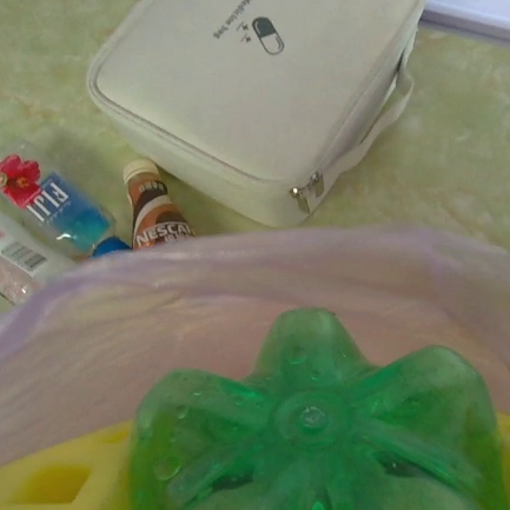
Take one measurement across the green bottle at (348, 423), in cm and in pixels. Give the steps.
Physical span: about 5.9 cm
Edges: (136, 423), (496, 423)
Span in pixels = 496 - 136 = 360 px
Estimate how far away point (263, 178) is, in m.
0.352
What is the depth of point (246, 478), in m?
0.065
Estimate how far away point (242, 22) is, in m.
0.392
